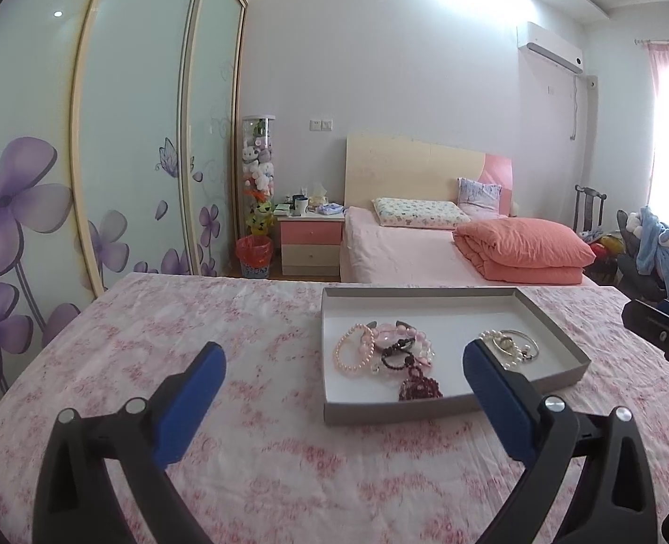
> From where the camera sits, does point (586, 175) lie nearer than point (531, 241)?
No.
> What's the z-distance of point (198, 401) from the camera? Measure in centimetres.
8.1
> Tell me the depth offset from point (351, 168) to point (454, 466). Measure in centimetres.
-194.0
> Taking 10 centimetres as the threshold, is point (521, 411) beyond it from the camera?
No.
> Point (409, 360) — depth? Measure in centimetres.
29.6
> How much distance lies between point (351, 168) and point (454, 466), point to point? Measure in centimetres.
216.9
